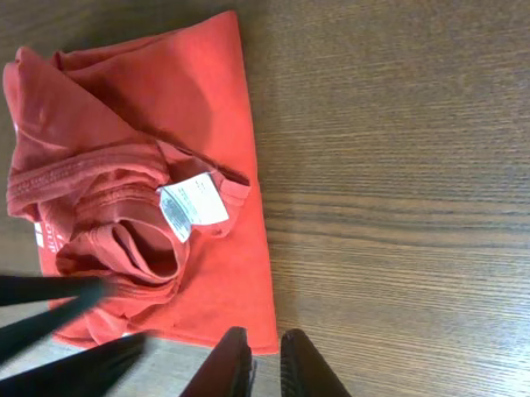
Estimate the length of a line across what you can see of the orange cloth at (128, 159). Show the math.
Real span ≈ 22.3 cm
Opposite edges: (115, 46), (150, 331)
Span in the image = √((150 − 115)² + (331 − 46)²) = 287 px
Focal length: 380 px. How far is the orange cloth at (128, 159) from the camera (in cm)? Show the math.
Depth = focal length × real span / span in the image = 380 × 22.3 / 287 = 29.5 cm
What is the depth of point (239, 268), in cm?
27.0
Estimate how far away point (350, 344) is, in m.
0.263
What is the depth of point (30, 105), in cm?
24.4
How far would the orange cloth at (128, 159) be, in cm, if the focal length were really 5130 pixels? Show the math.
Depth = focal length × real span / span in the image = 5130 × 22.3 / 287 = 398.6 cm
